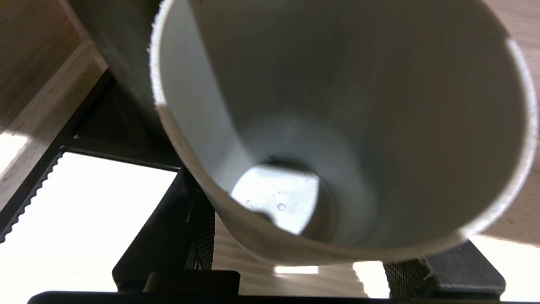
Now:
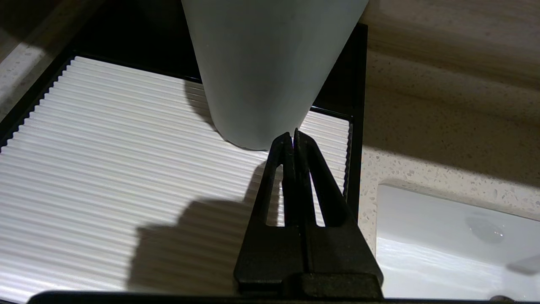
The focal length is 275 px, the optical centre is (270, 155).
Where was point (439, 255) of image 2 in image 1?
out of view
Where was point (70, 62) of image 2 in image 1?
[57, 161]
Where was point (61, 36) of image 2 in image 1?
[51, 117]
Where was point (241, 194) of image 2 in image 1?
out of view
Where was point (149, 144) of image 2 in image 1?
hidden
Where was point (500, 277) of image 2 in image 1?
out of view
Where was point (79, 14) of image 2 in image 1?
[70, 89]
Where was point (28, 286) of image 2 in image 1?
out of view
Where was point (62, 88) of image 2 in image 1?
[46, 196]
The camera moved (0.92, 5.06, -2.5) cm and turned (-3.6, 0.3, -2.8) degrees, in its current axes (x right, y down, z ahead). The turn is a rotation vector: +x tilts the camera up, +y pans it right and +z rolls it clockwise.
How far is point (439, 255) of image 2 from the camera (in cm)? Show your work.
Match in image 1: out of view, so can't triangulate
Estimated depth ≈ 35.0 cm
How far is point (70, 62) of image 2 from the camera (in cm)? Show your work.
Match in image 1: (57, 161)
Lens distortion: small
With the camera's turn undone = (57, 161) rotated by (3.6, -0.3, 2.8) degrees = (55, 133)
Parallax in y = 133 − 62 = 71 px
Pixels from centre = 133 − 155 = -22 px
Depth = (focal length × move down − pixels from centre × move ahead) / parallax = (275 × 5.06 − (-22) × (-2.5)) / 71 = (1391.5 − 55) / 71 = 1336.5 / 71 = 18.8 cm
